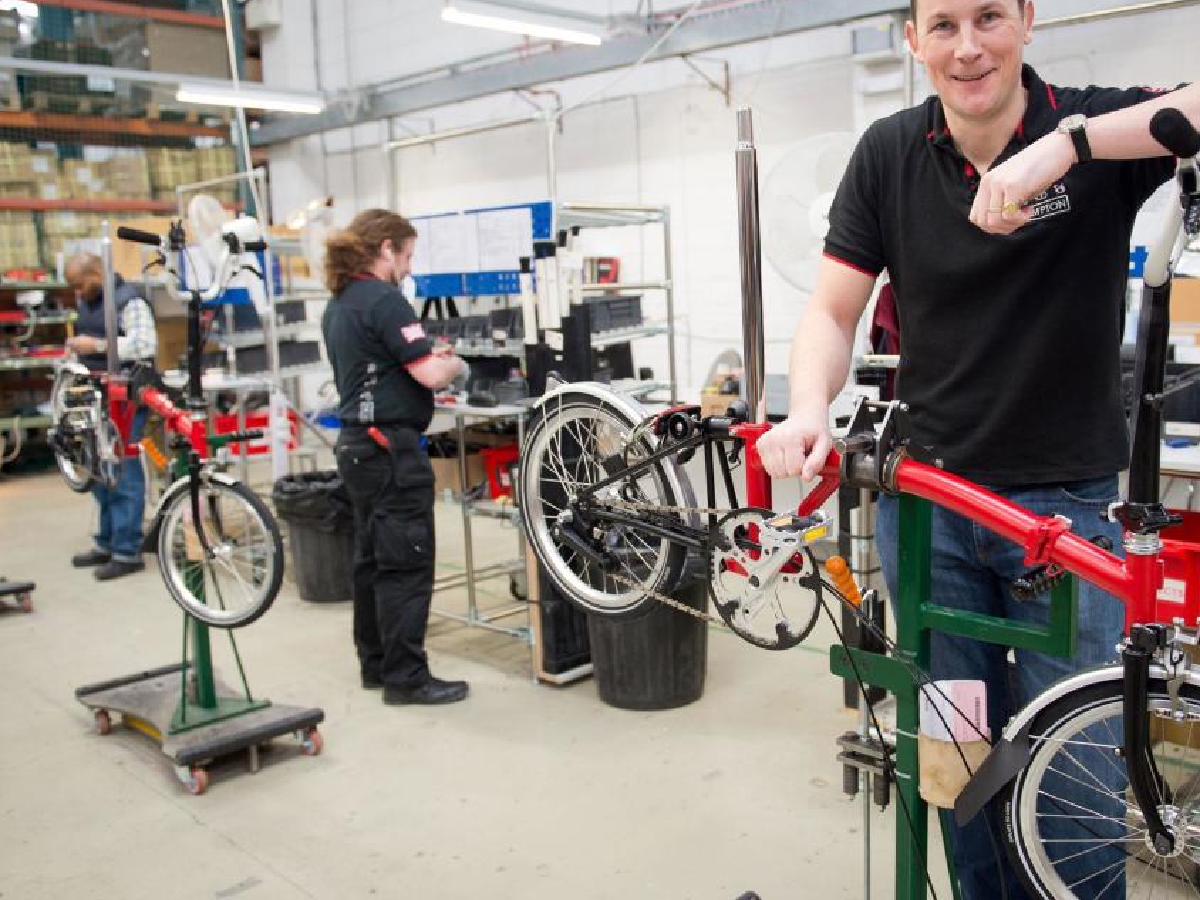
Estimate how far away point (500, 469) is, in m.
5.156
